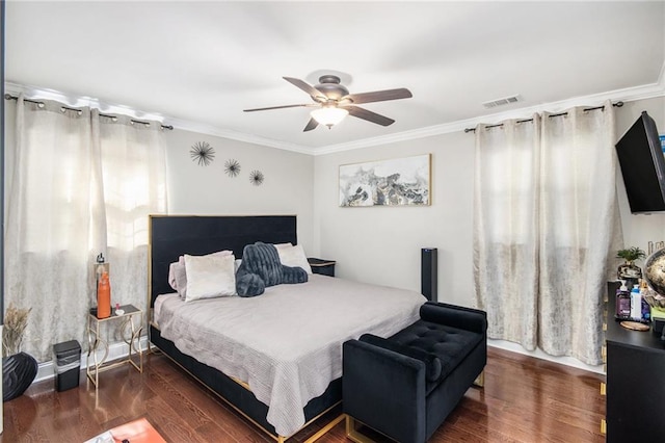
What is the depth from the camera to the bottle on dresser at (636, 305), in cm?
190.1
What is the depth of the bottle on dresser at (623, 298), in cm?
196.5
